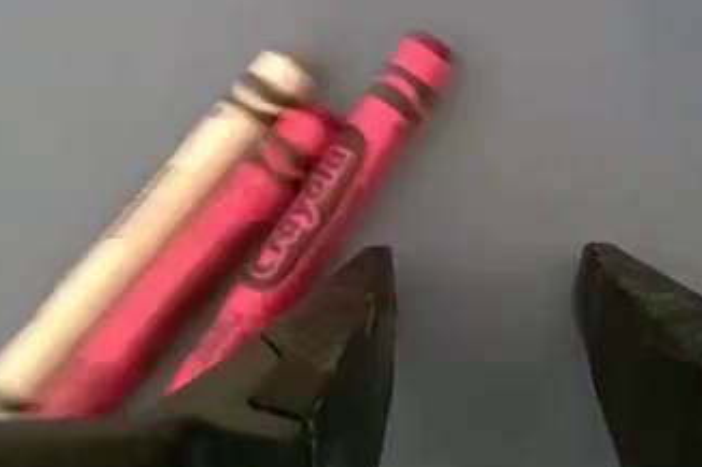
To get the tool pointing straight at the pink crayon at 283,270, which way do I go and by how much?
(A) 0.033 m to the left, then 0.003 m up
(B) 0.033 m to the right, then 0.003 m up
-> A
